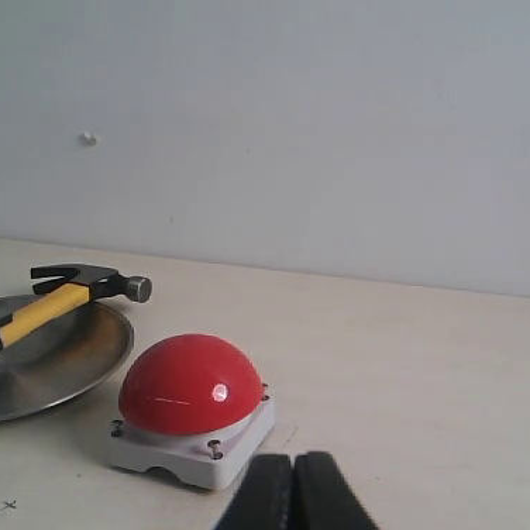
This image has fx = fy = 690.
[request] Suppose someone pokes the plate at column 76, row 351 so it slides right in the picture; does it go away from the centre or toward the centre of the frame?
[A] toward the centre
[B] away from the centre
[reply] [A]
[request] Of the two upright gridlines in a rule-of-thirds overlay, which one, right or left, is closer to the plate at column 76, row 351?
[A] left
[B] right
[reply] [A]
